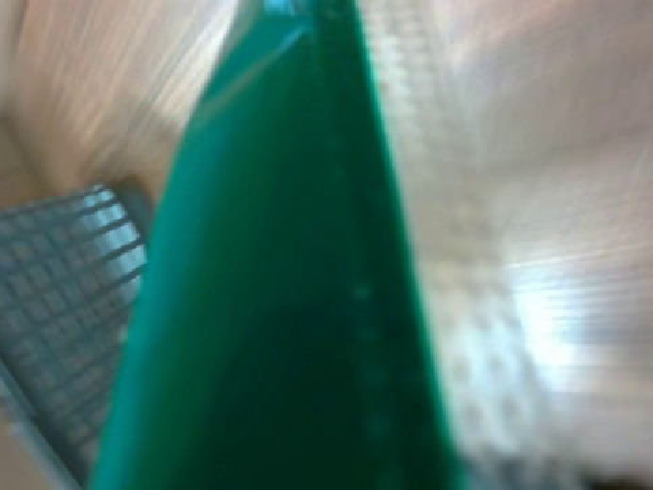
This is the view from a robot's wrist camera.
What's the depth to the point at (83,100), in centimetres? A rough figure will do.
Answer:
62 centimetres
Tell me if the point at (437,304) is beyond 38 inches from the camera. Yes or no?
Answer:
no
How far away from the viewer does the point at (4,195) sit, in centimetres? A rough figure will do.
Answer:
85 centimetres
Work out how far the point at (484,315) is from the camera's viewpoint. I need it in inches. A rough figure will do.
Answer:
15 inches
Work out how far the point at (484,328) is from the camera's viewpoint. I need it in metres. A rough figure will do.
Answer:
0.38 metres
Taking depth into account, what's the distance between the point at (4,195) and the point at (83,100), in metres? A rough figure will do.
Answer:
0.39 metres
